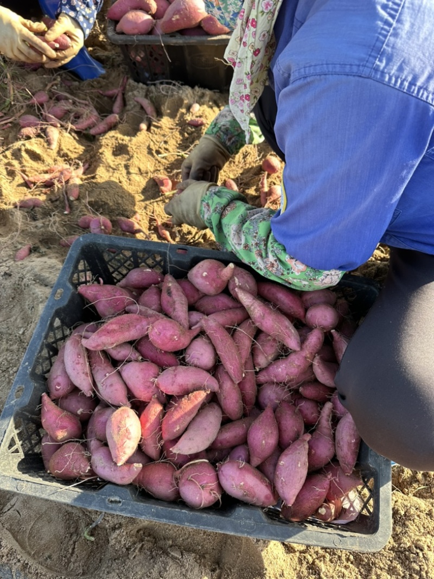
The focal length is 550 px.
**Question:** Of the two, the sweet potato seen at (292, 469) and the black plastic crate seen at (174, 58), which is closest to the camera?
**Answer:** the sweet potato

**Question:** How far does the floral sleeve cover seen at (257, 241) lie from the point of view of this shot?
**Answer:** around 830 mm

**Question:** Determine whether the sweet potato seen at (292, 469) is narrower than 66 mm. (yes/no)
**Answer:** yes

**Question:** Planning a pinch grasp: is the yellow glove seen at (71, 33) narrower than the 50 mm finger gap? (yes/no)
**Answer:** no

